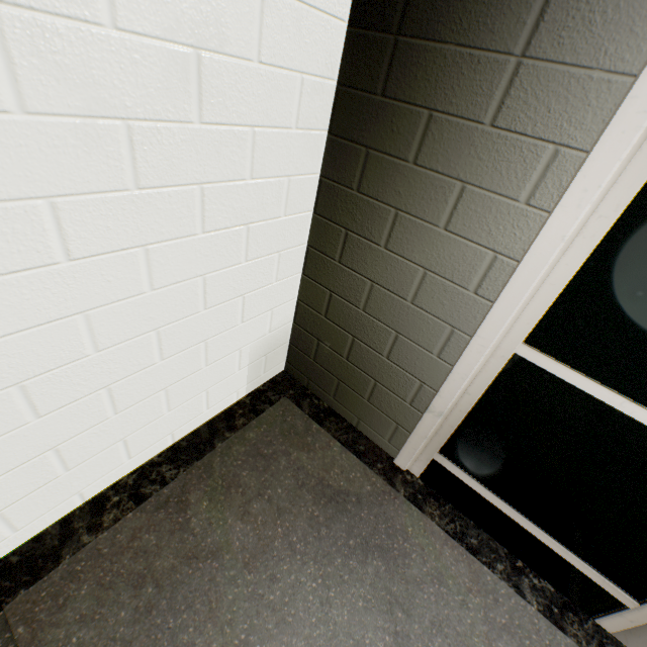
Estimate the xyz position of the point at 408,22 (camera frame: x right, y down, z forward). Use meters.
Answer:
(0.27, -0.95, 1.02)

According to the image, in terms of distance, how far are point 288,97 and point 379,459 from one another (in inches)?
68.4

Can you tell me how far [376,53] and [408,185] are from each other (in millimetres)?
445

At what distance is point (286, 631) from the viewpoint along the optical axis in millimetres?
1184

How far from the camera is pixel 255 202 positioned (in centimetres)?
123

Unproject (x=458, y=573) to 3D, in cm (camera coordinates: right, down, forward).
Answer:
(60, 111, 144)

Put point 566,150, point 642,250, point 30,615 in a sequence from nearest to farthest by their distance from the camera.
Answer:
point 566,150 < point 642,250 < point 30,615

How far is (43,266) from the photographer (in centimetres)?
81

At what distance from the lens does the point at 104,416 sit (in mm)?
1213

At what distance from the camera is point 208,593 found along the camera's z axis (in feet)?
4.00

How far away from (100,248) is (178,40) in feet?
1.83

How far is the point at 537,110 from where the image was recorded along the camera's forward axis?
2.98ft

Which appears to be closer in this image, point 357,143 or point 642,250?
point 642,250

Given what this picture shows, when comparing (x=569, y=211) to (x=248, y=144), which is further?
(x=248, y=144)

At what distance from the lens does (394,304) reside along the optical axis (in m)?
1.44

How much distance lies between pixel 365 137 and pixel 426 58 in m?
0.30

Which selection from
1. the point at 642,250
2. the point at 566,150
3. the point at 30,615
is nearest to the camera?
the point at 566,150

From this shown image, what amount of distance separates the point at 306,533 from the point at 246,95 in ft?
5.59

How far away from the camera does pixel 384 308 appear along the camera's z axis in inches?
58.5

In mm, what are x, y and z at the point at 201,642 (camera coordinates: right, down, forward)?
(-421, 1103, 1119)

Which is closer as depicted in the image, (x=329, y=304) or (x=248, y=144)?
(x=248, y=144)

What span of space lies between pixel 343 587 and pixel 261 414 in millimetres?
896

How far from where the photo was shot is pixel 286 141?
1.20 m
